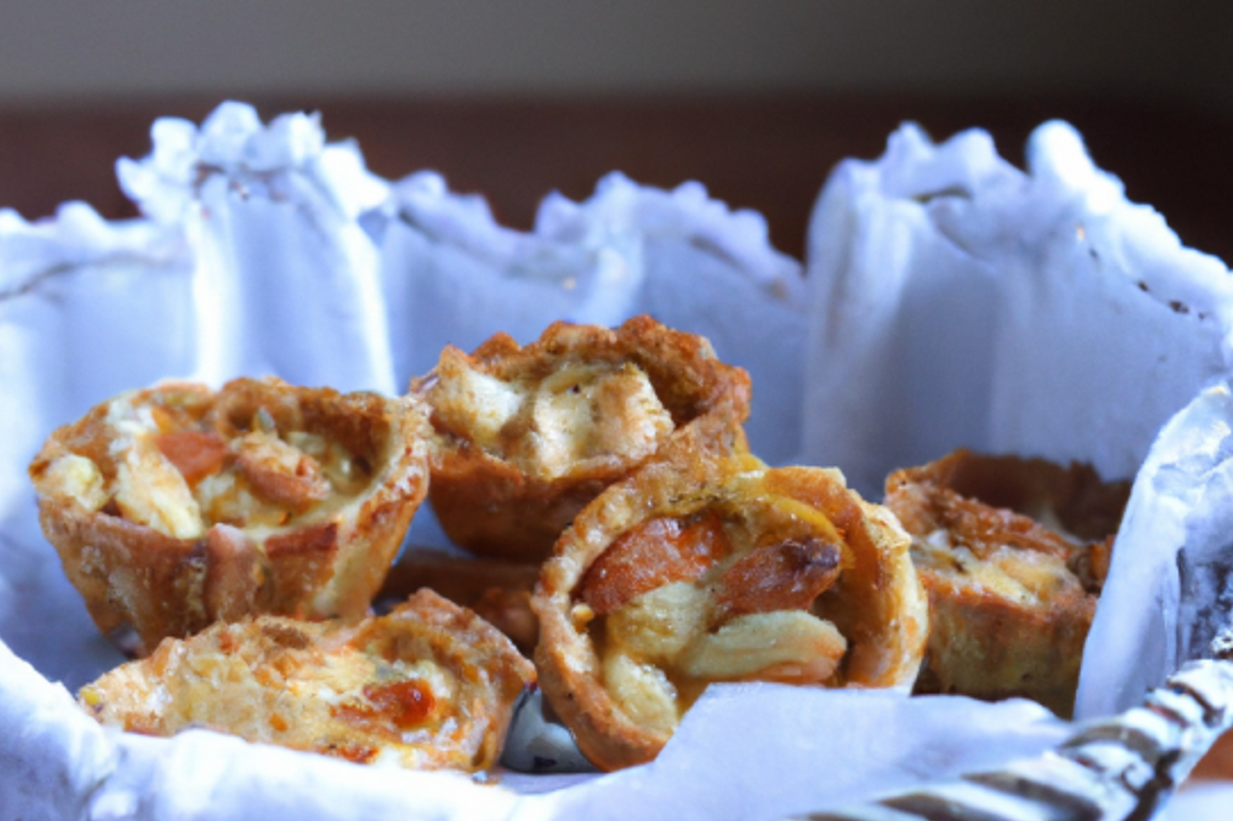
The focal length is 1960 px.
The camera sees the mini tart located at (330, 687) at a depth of 244 millimetres.
